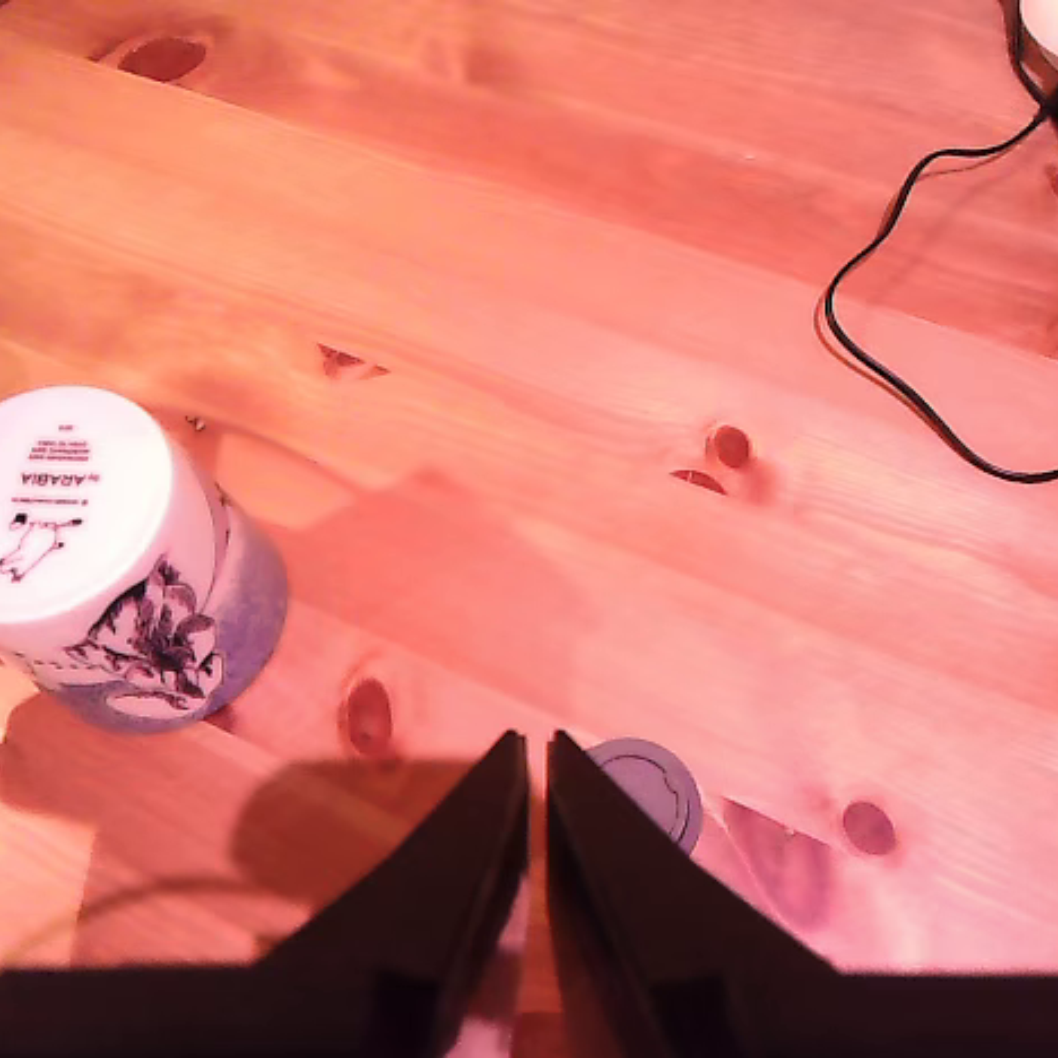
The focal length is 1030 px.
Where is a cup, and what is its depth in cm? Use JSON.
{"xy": [68, 536], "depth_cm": 26.7}
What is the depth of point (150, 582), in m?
0.272
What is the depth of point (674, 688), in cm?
31.7
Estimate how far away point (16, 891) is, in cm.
30.8
